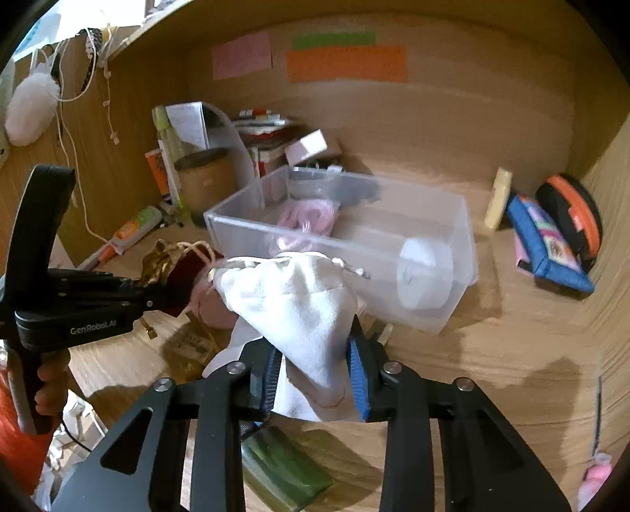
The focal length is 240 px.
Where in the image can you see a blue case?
[547, 244]

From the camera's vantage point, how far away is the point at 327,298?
10.3cm

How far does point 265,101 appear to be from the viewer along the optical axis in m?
0.38

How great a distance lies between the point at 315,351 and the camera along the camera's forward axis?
0.311 ft

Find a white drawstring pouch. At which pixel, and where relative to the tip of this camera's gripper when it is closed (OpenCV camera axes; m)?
[299,299], offset (-0.006, -0.021, -0.028)

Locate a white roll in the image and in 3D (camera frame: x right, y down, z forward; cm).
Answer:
[423,280], at (8.1, 1.3, 16.2)

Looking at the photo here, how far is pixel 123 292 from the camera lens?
0.450 feet

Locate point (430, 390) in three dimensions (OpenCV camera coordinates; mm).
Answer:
(40, 44, 67)

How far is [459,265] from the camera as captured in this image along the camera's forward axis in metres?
0.17

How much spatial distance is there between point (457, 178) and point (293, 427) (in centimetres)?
41.5

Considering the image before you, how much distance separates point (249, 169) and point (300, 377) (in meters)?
0.34

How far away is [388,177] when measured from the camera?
1.295 ft

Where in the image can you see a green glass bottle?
[283, 477]

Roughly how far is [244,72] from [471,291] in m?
0.52

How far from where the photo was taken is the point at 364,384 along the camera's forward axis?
7.1 centimetres

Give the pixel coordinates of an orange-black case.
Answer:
(579, 213)

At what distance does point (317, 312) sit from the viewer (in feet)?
0.33

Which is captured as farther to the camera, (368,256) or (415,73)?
(415,73)

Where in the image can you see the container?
(456,240)

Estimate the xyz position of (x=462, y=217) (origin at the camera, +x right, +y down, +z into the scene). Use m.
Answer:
(0.161, -0.048, 0.223)

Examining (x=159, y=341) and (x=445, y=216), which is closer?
(x=159, y=341)

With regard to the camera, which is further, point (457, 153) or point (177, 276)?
point (457, 153)

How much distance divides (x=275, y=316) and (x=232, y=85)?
49.3 centimetres
